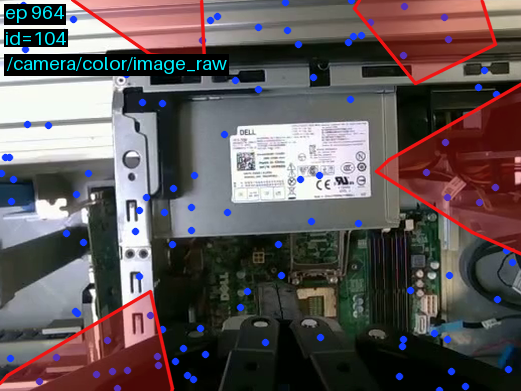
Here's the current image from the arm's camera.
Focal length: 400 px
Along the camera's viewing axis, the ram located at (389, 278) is 0.373 m out.
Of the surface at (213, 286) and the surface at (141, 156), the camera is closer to the surface at (141, 156).
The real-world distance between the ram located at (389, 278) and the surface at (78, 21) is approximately 0.376 m.
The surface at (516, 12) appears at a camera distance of 0.374 m.
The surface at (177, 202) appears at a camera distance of 0.222 m.
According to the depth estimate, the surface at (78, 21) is 0.361 m from the camera.
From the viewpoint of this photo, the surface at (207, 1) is 0.363 m away.
